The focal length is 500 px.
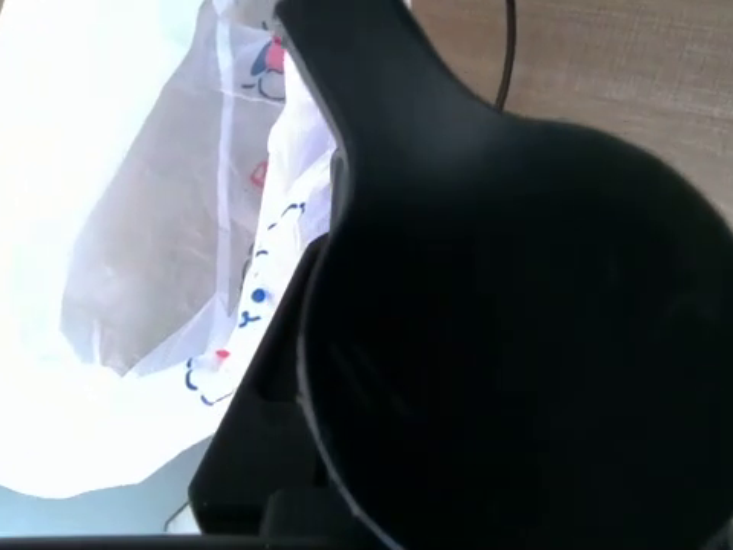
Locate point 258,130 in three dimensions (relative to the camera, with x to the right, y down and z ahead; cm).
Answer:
(-7.0, -9.4, 32.3)

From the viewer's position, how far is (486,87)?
281 millimetres

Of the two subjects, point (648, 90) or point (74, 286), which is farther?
point (74, 286)

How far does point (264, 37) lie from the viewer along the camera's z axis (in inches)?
12.66

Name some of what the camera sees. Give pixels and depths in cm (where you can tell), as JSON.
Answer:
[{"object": "white plastic shopping bag", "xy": [90, 275], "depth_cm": 32.4}, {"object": "container", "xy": [547, 336]}]

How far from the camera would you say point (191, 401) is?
7.96 inches

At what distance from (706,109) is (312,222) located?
210 mm

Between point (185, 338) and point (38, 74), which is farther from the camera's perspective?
point (185, 338)

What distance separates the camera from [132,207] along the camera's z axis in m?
0.334

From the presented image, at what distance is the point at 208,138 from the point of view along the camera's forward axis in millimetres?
330

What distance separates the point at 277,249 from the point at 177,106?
7.21 inches

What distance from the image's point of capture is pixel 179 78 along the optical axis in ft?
1.077

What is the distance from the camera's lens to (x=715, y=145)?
24.3cm

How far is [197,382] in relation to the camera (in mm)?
202

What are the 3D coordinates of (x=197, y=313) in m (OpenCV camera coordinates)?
(-0.105, 0.024, 0.308)

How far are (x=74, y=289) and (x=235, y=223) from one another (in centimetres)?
11.3

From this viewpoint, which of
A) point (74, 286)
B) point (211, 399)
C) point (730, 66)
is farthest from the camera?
point (74, 286)

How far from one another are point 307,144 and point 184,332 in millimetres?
151
